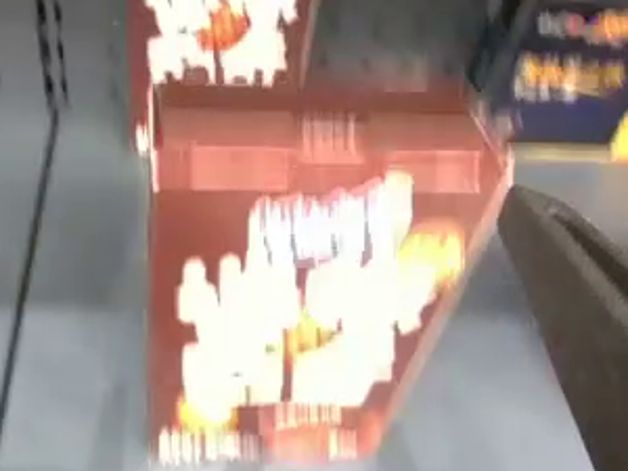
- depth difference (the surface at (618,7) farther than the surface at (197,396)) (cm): 13.7
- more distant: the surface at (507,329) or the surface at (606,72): surface at (606,72)
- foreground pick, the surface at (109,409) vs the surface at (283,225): surface at (283,225)
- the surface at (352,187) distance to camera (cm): 17.4
